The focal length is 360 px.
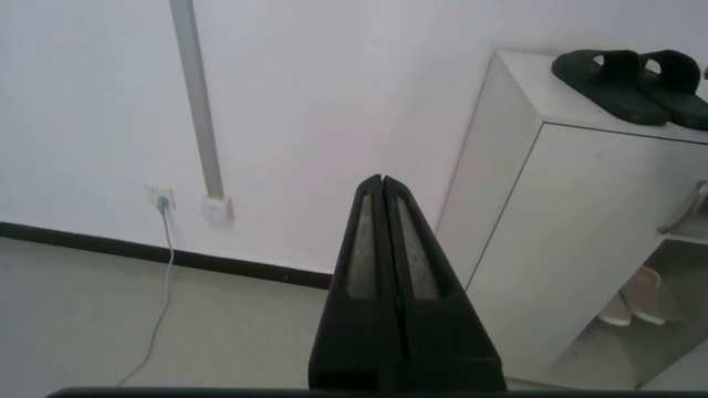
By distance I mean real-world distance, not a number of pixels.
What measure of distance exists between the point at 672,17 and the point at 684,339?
0.579 m

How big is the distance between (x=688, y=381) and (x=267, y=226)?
93.3 cm

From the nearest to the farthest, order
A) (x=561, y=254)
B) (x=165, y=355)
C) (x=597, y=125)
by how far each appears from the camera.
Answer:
(x=597, y=125), (x=561, y=254), (x=165, y=355)

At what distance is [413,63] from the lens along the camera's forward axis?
2.101 feet

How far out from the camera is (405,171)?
0.768m

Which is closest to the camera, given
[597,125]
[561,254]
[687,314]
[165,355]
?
[597,125]

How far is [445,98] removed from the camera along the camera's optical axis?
67.0 cm

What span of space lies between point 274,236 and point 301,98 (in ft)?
1.231

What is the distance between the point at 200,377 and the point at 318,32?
78.9cm

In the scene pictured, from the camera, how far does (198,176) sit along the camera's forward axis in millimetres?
827

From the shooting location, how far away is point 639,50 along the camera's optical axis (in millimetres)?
600

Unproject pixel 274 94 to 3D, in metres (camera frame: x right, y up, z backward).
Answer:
(-0.149, 0.214, -0.696)

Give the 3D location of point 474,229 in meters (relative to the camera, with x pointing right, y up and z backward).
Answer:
(0.202, -0.041, -0.591)

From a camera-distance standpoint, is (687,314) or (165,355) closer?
(687,314)

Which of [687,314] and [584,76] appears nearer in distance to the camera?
[584,76]

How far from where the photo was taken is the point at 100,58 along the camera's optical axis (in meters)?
0.684

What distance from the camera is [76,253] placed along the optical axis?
1.010 m

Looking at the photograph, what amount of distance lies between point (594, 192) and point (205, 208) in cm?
77.1

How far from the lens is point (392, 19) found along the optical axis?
60.3cm

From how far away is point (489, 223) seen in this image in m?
0.518

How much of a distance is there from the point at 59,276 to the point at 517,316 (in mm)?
1136

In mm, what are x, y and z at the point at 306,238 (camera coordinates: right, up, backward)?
(-113, -86, -913)
